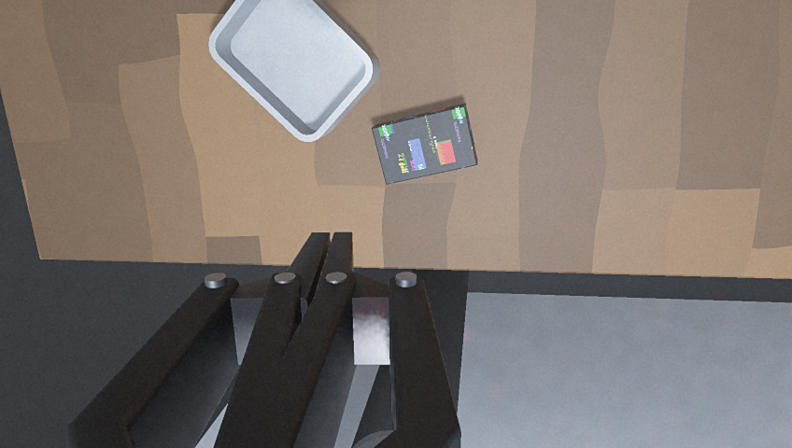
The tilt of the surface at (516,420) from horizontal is 90°.
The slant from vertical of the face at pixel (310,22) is 90°.
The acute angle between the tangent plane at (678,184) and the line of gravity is 90°.
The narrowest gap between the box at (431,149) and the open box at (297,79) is 2 centimeters.
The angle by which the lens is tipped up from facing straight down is 19°.
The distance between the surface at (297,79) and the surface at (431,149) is 11 centimeters.
